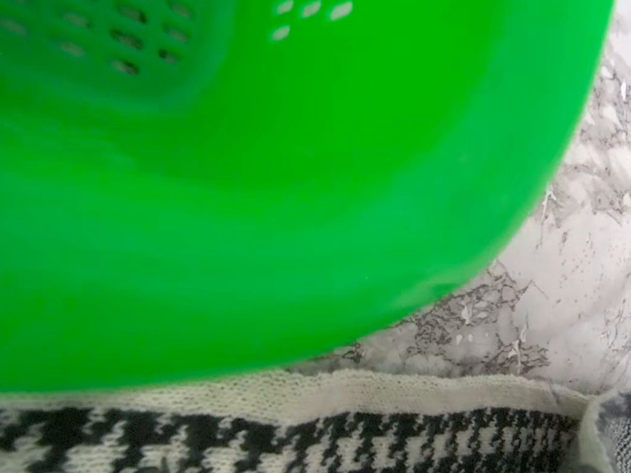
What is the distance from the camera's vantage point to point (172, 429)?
0.131 meters

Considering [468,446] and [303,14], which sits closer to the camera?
[303,14]

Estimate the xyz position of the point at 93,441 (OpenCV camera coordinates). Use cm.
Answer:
(-6.2, 5.4, 12.1)

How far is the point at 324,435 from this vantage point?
15.7 cm

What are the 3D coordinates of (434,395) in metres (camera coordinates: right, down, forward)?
(0.057, 0.071, 0.186)

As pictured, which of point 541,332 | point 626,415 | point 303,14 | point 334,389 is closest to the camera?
point 303,14

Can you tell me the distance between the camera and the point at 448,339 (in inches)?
7.65

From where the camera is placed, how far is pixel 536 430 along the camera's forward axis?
9.09 inches

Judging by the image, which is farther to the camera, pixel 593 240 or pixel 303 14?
pixel 593 240

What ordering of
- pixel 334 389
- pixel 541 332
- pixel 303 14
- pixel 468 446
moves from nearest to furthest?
pixel 303 14 < pixel 334 389 < pixel 468 446 < pixel 541 332

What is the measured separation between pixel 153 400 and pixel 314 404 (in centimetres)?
5.7

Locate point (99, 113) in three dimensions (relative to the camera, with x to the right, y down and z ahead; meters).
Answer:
(-0.056, -0.030, 0.116)

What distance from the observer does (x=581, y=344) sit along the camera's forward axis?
263 millimetres

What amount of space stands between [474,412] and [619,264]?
7.05 inches

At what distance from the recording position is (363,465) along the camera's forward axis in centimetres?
17.0

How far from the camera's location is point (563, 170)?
9.31 inches

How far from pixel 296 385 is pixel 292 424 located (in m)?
0.013

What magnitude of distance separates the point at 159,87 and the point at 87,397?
0.084m

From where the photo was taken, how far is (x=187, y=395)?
133mm

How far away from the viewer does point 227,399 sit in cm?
13.9

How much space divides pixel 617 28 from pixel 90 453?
354 mm

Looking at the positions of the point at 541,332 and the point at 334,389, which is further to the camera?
the point at 541,332

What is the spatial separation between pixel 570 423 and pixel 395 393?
0.167m
